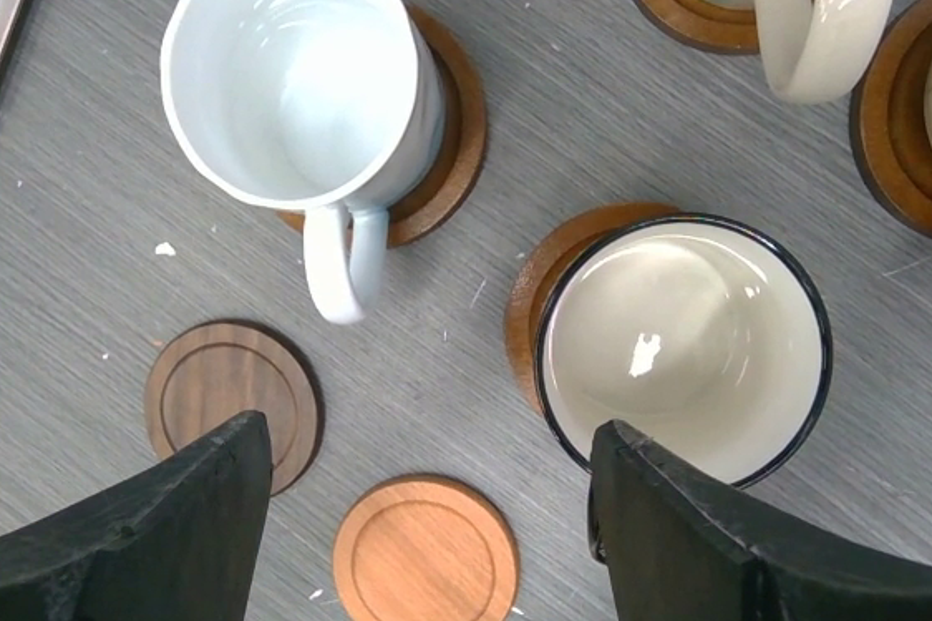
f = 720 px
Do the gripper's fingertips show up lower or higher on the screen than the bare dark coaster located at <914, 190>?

The gripper's fingertips are lower in the 2D image.

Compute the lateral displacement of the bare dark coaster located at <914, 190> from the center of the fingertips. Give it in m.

That's 0.194 meters to the right.

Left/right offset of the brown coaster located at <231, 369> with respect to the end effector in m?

Best guess: 0.098 meters to the left.

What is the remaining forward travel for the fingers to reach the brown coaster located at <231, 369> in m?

0.129 meters from the fingertips.

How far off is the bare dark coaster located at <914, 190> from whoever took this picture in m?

About 0.288 meters.

